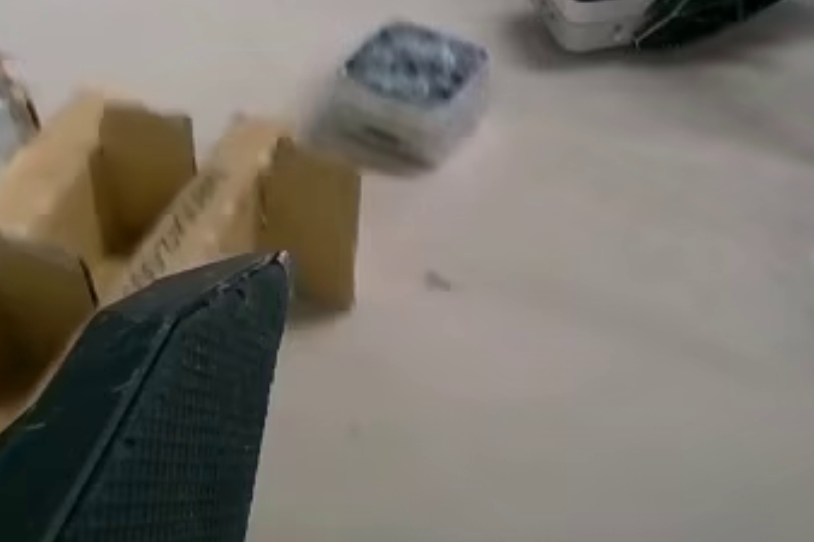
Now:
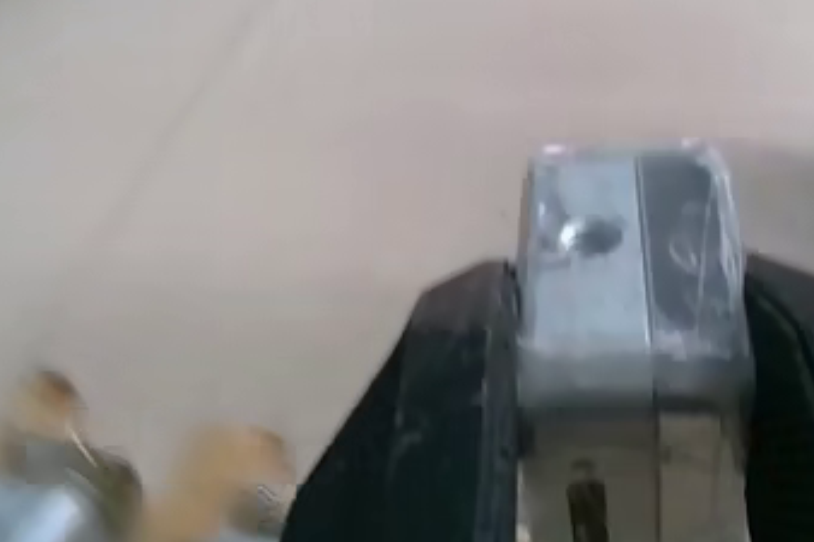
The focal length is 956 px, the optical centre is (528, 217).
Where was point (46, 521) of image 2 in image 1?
out of view
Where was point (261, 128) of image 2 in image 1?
out of view
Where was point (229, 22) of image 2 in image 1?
out of view
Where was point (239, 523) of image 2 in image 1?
out of view
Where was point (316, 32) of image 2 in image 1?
out of view
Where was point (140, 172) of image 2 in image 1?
out of view
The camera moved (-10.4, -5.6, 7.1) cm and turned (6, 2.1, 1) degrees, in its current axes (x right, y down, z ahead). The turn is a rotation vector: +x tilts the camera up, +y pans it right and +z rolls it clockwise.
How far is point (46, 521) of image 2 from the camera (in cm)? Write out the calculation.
In image 1: out of view, so can't triangulate
Estimated depth ≈ 15.0 cm
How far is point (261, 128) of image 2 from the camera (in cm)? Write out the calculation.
In image 1: out of view, so can't triangulate
Estimated depth ≈ 32.6 cm
